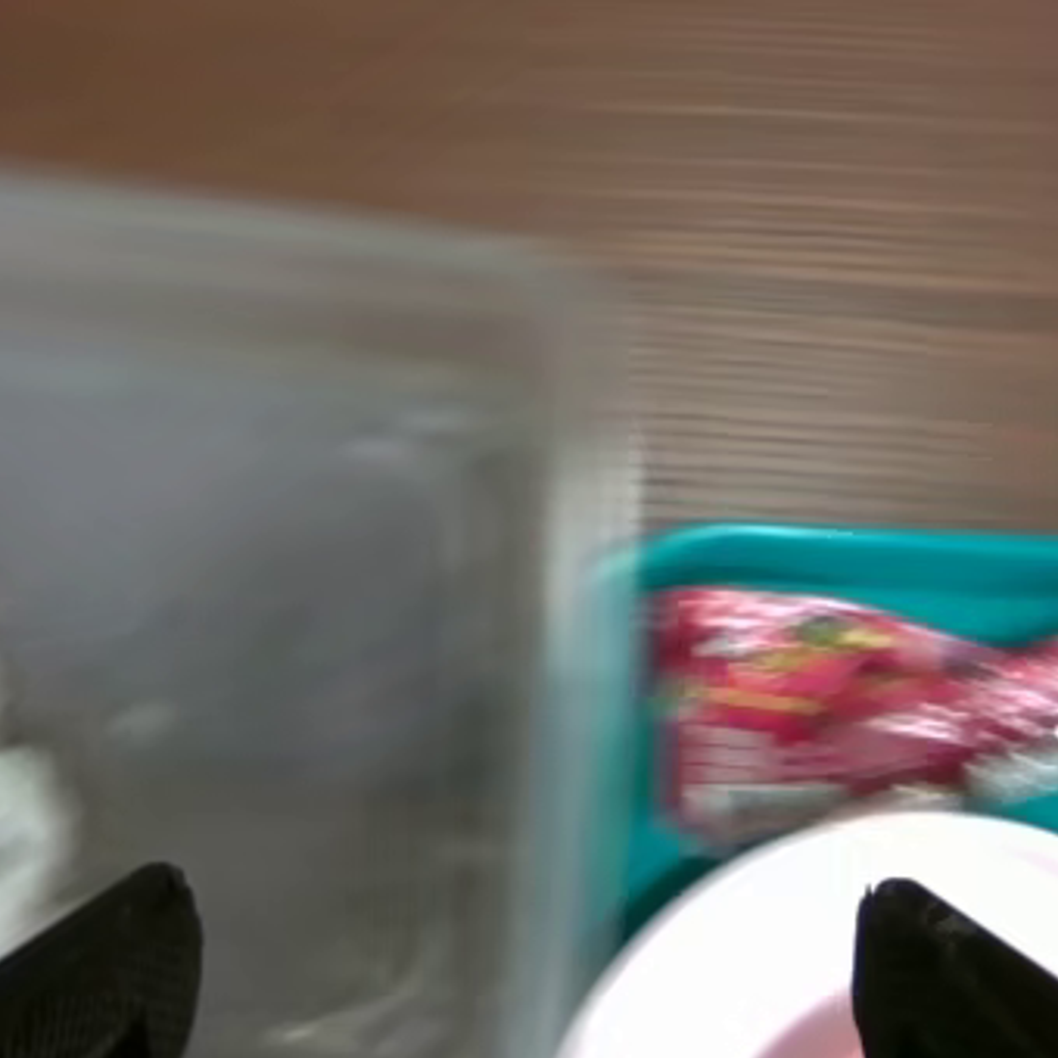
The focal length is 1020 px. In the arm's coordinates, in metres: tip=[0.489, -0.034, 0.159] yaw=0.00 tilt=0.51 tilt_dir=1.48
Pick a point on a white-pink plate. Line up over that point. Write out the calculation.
White-pink plate: pixel (711, 1031)
Spot straight below the gripper: (497, 733)
Error right in the picture ≈ 0.052 m
Error up in the picture ≈ -0.072 m
Picture right, in the arm's axes = (cos(yaw), sin(yaw)) = (cos(0.00), sin(0.00)) = (1.000, 0.000)
Picture up, in the arm's axes = (-sin(yaw), cos(yaw)) = (0.000, 1.000)
Move = error right · picture right + error up · picture up = 0.052 · (1.000, 0.000) + (-0.072) · (0.000, 1.000) = (0.052, -0.072) m
Goal = tip + move = (0.489, -0.034) + (0.052, -0.072) = (0.541, -0.106) m
Distance to move = √(0.052² + (-0.072)²) = 0.089 m
Already lined up (within 0.02 m)? 0.089 ≥ 0.02, so no
